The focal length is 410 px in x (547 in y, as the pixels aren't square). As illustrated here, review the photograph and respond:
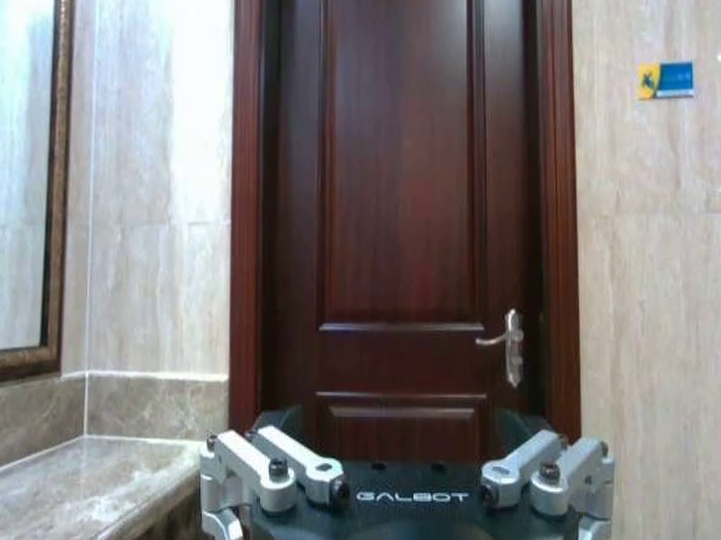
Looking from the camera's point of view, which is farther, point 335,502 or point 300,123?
point 300,123

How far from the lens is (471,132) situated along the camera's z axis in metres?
1.11

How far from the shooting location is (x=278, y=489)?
125 millimetres

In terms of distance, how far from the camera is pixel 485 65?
1115 millimetres

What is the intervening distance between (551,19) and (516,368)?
2.183 ft

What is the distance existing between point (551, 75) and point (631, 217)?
32.5 centimetres

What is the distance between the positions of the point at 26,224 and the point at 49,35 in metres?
0.38

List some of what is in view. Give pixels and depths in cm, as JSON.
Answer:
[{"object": "dark wooden door", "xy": [405, 203], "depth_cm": 112.0}]

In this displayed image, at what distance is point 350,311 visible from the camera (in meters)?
1.12

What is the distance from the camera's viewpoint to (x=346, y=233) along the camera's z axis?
1134 mm

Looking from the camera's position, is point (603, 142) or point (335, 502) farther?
point (603, 142)

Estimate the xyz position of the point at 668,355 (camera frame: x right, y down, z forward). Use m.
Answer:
(0.727, 0.151, 0.914)

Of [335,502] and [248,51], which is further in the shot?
[248,51]

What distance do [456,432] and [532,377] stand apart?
22.6 cm

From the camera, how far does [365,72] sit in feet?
3.80

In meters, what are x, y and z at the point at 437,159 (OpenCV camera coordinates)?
(0.214, -0.228, 1.117)

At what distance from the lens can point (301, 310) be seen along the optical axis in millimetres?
1130

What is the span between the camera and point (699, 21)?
3.140 ft
